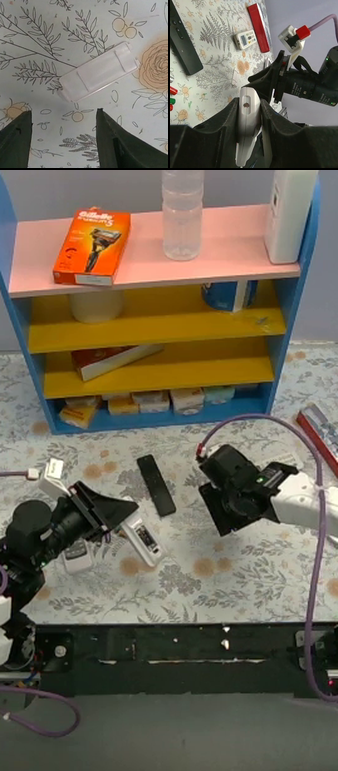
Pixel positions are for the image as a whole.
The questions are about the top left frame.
Input: Give the true size of the small white cover at 98,71 along its longest axis.
Output: 5.8 centimeters.
Input: From where this photo was taken, how far away is the small white cover at 98,71?
Output: 17.8 centimeters.
